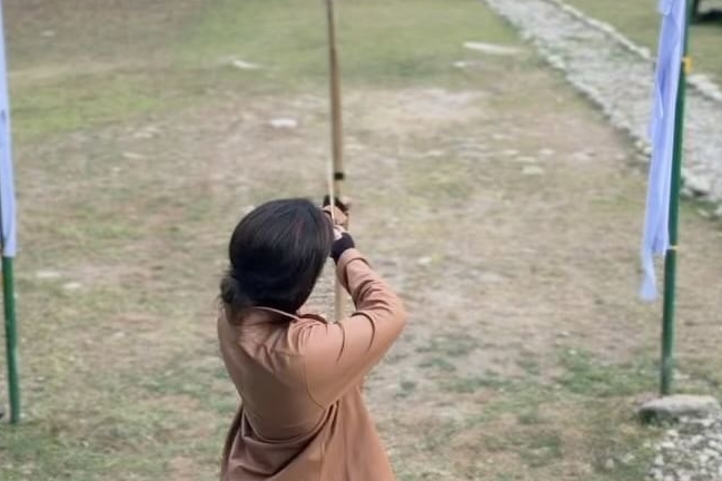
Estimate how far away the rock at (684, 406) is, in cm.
362.1
